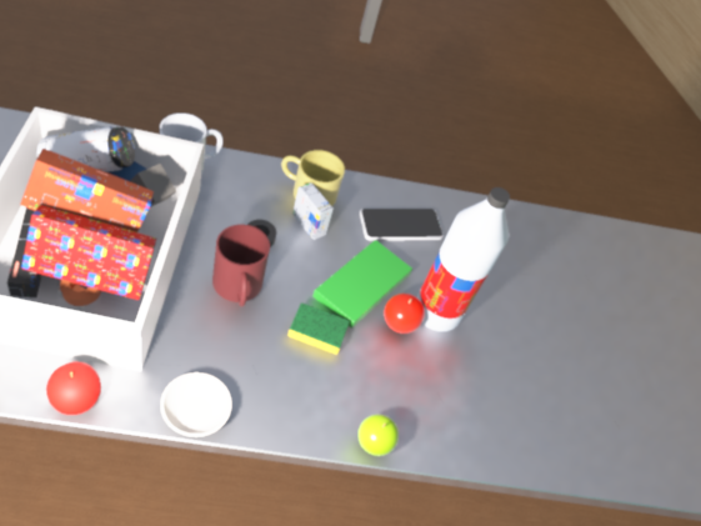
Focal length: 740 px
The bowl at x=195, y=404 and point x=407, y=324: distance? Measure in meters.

0.37 metres

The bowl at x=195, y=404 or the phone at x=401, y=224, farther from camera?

The phone

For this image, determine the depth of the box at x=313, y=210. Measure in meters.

1.34 metres

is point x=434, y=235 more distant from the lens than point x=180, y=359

Yep

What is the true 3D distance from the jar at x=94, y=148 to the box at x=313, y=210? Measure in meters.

0.39 metres

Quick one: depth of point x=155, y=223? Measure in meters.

1.33 metres

